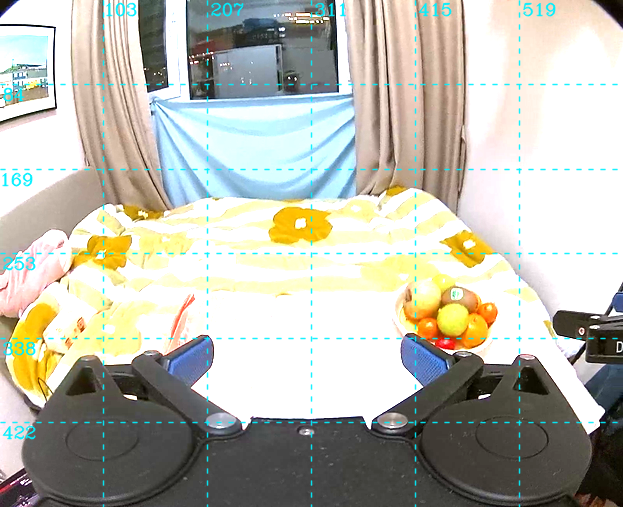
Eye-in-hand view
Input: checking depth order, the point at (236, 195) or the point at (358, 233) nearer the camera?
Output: The point at (358, 233)
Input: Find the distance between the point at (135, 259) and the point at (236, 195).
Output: Around 32.1 inches
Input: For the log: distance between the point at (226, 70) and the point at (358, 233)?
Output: Around 47.6 inches
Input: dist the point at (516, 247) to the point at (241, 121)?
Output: Around 61.5 inches
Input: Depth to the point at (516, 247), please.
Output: Around 42.7 inches
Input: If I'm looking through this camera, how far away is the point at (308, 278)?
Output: Around 36.5 inches
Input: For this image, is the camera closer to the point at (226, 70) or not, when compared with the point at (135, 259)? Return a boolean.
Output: False
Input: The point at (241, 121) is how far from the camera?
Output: Around 57.1 inches
